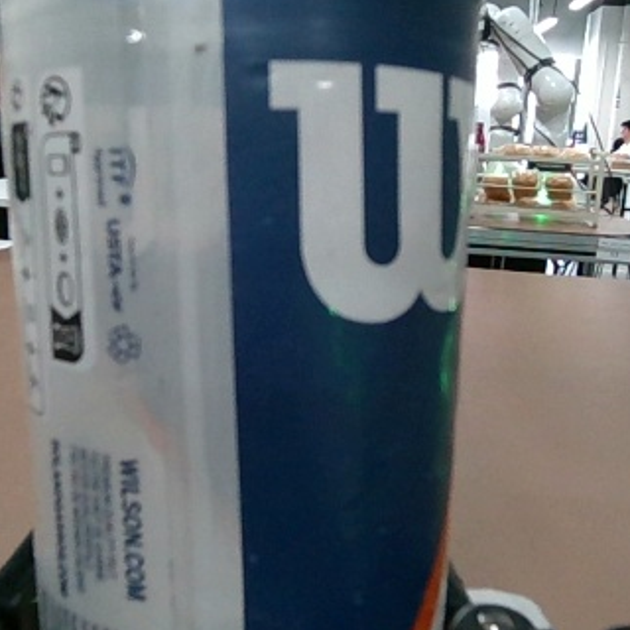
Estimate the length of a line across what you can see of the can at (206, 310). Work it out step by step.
Real span ~ 5.8 cm
Edge pixels: (20, 310), (461, 310)
Span in pixels = 461 - 20 = 441 px
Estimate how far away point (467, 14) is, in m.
0.09
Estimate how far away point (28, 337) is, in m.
0.10
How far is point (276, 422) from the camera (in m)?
0.09
